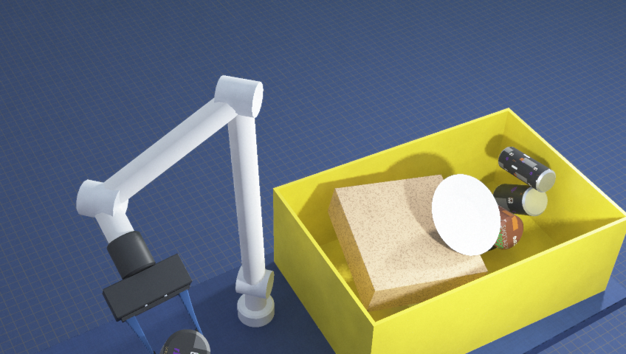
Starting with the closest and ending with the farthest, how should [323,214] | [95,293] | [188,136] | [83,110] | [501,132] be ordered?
[188,136], [323,214], [501,132], [95,293], [83,110]

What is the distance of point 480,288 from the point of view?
1672 millimetres

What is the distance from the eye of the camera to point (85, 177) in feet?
10.70

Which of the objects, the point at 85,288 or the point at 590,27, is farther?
the point at 590,27

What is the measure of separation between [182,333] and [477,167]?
3.275 feet

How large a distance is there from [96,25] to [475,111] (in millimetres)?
1728

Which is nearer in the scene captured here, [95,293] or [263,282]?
[263,282]

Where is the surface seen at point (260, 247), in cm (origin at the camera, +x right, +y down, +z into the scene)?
(-10.0, 13.3, 169.6)

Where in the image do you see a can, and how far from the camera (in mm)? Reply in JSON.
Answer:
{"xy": [527, 169], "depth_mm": 1908}

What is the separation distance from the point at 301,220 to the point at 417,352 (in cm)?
39.6

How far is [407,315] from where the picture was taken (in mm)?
1602

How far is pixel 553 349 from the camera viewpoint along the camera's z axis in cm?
272.6

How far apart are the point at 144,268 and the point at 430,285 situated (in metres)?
0.60

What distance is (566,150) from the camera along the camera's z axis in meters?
3.43

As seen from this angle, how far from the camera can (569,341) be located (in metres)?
2.75

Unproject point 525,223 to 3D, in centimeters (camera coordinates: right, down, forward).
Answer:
(49.5, 10.7, 208.0)

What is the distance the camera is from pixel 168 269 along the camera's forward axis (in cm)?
141.2

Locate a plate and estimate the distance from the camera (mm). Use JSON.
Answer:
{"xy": [466, 214], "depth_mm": 1823}

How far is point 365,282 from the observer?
5.709 ft
